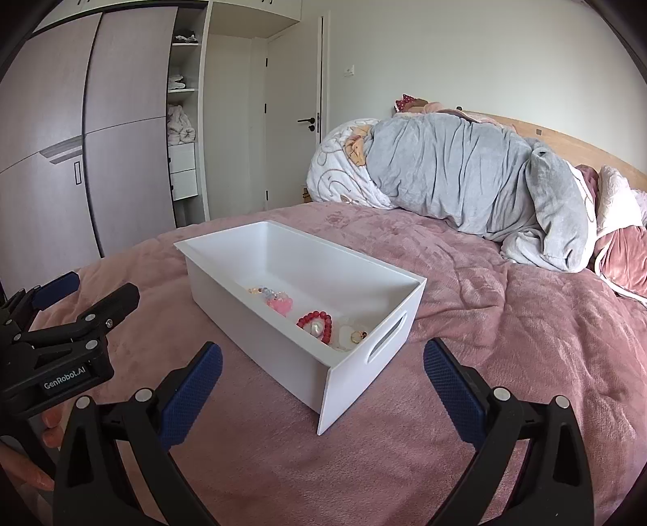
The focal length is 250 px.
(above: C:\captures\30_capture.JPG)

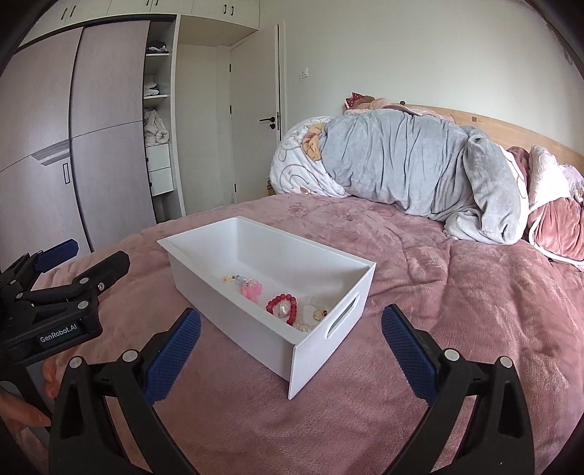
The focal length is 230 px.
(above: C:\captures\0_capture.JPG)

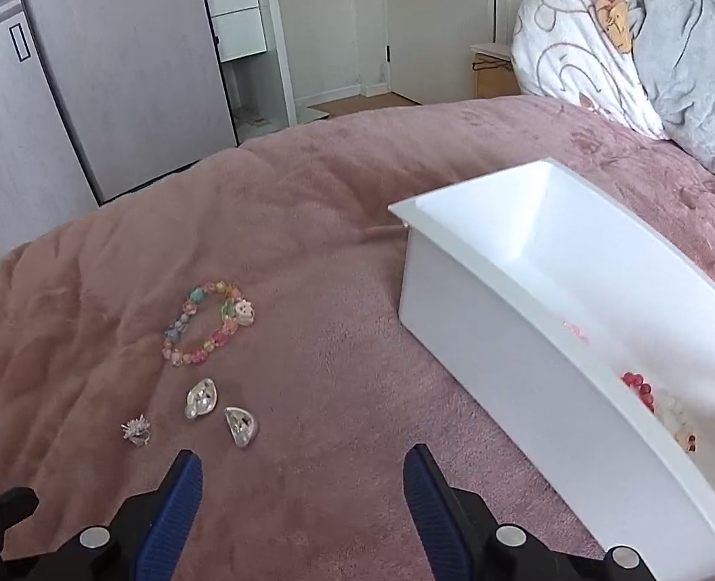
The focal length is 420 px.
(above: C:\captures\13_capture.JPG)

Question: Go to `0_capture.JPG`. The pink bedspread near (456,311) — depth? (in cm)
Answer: 28.3cm

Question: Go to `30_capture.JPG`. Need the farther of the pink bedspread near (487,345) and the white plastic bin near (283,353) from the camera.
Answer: the pink bedspread

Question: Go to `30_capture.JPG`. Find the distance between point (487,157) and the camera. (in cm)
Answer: 62.0cm

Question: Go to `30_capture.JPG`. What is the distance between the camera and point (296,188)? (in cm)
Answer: 218.5cm

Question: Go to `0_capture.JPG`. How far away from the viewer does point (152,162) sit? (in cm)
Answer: 140.7cm

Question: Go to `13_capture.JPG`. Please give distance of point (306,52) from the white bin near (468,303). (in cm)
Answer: 225.6cm

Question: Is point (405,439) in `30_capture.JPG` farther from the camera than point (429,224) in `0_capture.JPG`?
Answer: no

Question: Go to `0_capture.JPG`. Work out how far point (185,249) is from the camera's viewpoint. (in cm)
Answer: 36.5cm

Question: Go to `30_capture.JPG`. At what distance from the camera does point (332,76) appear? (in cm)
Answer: 153.7cm

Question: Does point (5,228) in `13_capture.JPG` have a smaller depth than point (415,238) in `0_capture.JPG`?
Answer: no

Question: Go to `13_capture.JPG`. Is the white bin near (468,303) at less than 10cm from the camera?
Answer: no

